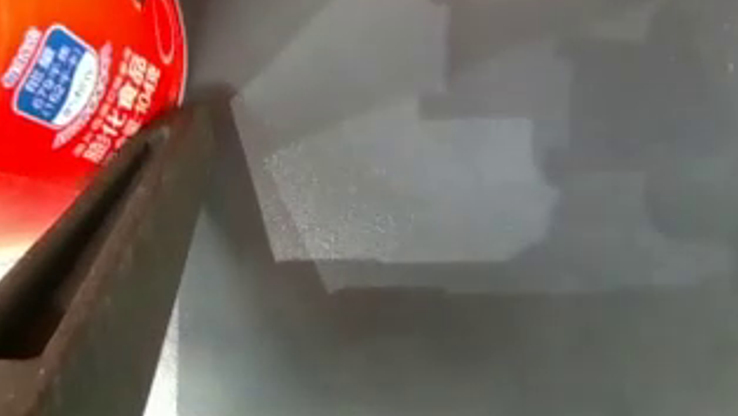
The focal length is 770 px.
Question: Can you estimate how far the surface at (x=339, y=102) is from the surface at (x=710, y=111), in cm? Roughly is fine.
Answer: Around 7cm.

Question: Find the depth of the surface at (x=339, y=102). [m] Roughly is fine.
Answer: About 0.14m.

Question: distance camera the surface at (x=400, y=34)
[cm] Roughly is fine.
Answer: 14cm or so.

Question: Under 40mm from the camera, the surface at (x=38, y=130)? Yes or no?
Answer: no

